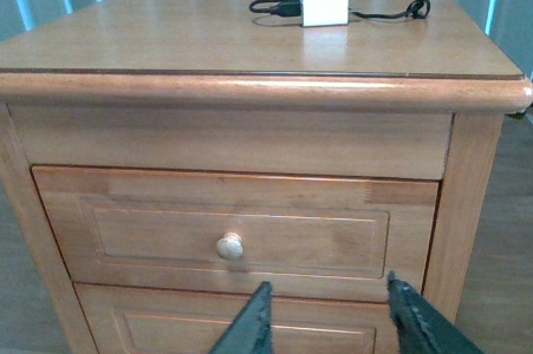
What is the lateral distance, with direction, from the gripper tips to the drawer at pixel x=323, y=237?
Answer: 2.6 centimetres right
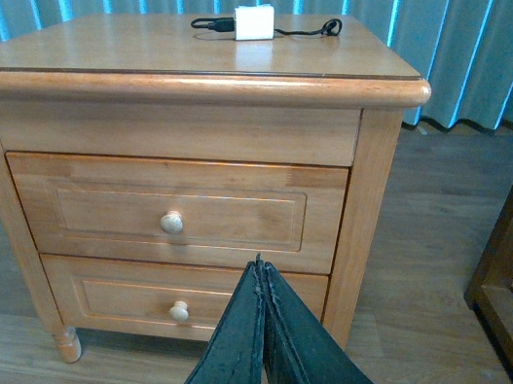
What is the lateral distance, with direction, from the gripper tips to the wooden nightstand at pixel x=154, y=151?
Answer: 7.6 centimetres left
